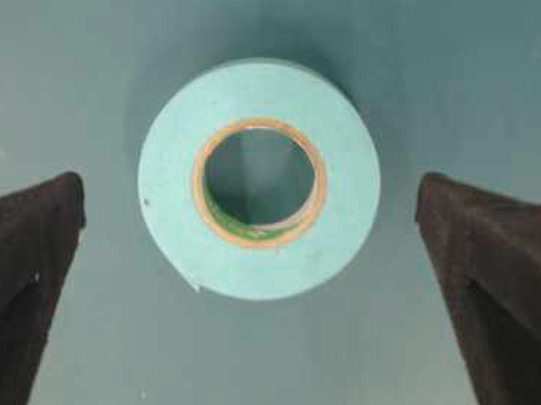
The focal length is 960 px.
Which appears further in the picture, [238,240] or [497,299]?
[238,240]

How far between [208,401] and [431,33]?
0.10 meters

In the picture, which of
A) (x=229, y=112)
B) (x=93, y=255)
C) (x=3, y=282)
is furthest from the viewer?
(x=93, y=255)

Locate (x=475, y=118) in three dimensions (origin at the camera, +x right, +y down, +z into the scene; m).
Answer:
(0.046, -0.019, 0.219)

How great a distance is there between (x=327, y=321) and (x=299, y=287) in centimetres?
2.0

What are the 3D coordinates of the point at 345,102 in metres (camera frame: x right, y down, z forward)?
(0.016, -0.022, 0.206)

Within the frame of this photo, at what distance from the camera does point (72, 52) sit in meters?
0.21

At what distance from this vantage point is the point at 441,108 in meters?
0.22

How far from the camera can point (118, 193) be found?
0.732 feet

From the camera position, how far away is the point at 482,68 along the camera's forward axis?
216mm

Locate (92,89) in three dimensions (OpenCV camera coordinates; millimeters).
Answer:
(-41, -26, 217)

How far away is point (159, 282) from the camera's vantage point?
0.749 feet

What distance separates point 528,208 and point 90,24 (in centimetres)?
11.9

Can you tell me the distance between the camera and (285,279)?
0.701 ft

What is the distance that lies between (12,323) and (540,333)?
0.07 meters

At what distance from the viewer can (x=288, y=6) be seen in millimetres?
213

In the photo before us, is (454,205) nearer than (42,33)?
Yes

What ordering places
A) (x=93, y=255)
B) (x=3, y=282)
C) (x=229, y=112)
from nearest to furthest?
(x=3, y=282)
(x=229, y=112)
(x=93, y=255)

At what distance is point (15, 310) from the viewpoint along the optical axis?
132 mm

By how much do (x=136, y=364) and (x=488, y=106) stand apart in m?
0.10

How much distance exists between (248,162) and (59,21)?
0.176ft

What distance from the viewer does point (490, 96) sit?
218mm

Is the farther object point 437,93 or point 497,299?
point 437,93
